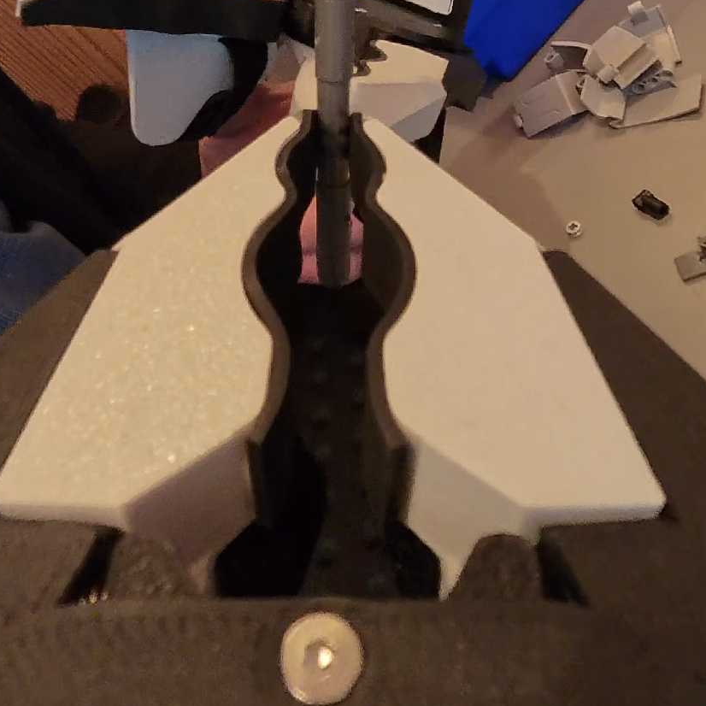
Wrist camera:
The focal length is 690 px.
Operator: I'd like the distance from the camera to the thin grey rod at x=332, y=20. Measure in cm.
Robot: Roughly 11.6 cm.
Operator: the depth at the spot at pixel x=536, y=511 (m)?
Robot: About 0.069 m.
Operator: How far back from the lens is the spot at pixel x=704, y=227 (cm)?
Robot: Approximately 29.6 cm.
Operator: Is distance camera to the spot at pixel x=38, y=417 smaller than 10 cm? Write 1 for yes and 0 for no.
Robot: 1
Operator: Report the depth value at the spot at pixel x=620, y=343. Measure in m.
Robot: 0.084 m.
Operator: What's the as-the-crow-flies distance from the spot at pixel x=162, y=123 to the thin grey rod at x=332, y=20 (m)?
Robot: Looks like 0.126 m.
